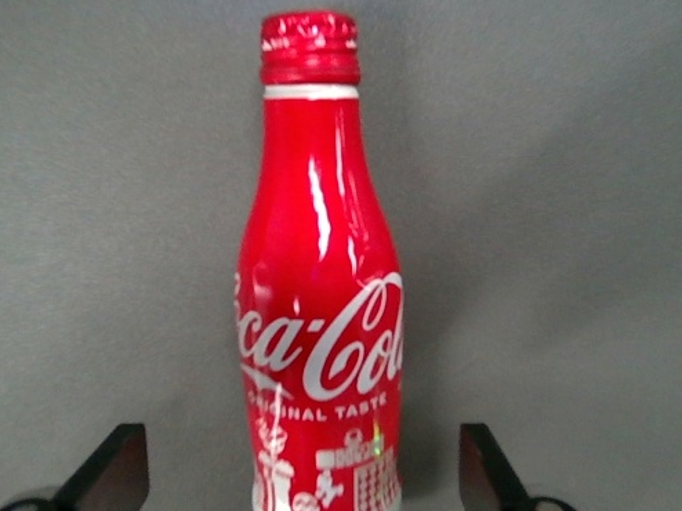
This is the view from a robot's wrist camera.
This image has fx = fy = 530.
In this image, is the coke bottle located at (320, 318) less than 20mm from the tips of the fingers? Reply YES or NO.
NO
